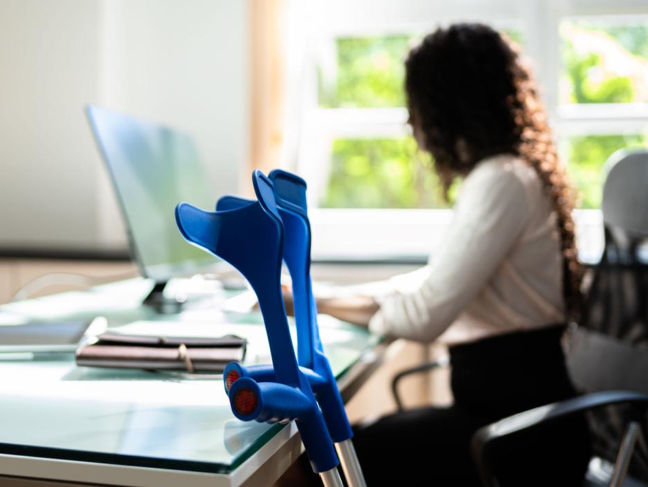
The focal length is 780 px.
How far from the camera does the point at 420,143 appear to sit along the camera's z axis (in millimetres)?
1616

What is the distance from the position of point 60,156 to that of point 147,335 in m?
2.00

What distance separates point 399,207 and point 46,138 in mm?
1351

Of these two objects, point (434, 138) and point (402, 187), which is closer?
point (434, 138)

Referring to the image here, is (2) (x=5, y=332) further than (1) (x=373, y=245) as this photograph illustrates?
No

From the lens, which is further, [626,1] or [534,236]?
[626,1]

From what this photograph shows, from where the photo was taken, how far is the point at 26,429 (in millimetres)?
748

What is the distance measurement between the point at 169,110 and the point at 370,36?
0.81 metres

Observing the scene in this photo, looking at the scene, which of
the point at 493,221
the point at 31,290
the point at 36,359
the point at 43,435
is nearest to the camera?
the point at 43,435

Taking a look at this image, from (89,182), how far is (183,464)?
241 cm

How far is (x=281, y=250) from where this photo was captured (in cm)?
72

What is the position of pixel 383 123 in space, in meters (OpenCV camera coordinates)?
(0.22, -0.45, 2.93)

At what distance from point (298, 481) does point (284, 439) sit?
0.55m

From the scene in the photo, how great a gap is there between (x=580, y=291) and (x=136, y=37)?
6.56ft

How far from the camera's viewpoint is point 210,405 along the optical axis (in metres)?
0.86

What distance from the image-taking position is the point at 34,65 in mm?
2915

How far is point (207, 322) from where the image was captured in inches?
60.5

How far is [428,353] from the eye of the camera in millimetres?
2415

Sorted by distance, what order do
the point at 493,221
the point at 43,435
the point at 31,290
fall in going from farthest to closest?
the point at 31,290, the point at 493,221, the point at 43,435

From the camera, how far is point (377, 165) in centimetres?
301

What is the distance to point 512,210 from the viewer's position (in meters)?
1.40

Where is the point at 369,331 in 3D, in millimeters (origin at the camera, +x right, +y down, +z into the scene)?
(89, 173, 1538)

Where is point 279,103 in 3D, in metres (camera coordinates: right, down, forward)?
(-0.15, -0.48, 2.71)
